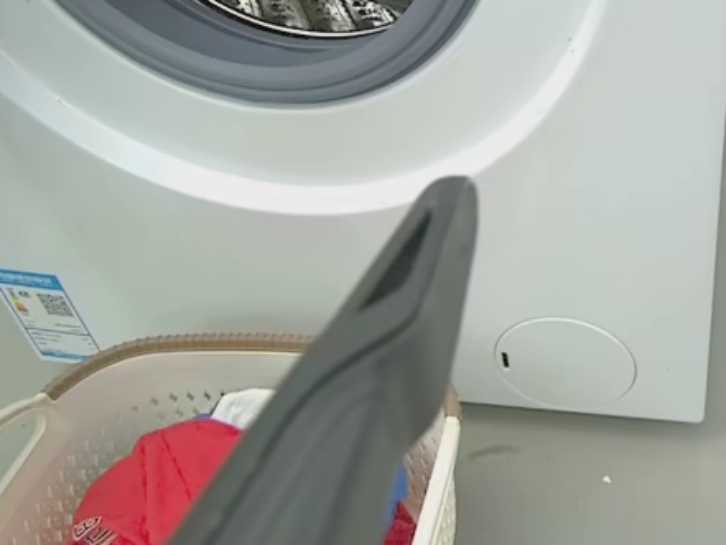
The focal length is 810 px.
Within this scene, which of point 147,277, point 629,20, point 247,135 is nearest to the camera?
point 629,20

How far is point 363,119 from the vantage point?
0.569 metres

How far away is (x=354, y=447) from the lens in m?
0.081

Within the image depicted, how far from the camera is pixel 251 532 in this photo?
0.241ft

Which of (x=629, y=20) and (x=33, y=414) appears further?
(x=33, y=414)

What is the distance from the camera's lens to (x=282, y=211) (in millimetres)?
627

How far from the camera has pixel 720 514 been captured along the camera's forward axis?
0.618m

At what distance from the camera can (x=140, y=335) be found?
793mm

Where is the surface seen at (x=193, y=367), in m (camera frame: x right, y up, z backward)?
(-0.119, -0.067, -0.682)

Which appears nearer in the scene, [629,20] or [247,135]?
[629,20]

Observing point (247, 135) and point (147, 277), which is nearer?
point (247, 135)

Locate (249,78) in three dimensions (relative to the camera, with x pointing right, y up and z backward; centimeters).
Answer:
(-7.5, 13.1, -58.3)

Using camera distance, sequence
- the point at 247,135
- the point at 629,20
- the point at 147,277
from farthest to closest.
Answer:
the point at 147,277, the point at 247,135, the point at 629,20

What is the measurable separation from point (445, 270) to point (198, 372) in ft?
1.972

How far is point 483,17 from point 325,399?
1.446 feet

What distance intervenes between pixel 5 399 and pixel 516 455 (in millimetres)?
481

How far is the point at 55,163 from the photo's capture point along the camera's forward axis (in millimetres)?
678

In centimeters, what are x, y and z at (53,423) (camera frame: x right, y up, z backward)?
(-20.3, -10.0, -66.4)

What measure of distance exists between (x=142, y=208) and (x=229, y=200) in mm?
75

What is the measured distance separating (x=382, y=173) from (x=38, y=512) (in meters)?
0.319

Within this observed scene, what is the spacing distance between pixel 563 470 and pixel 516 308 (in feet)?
0.530

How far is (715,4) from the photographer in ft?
1.323

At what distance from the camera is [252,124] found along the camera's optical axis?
1.988 ft
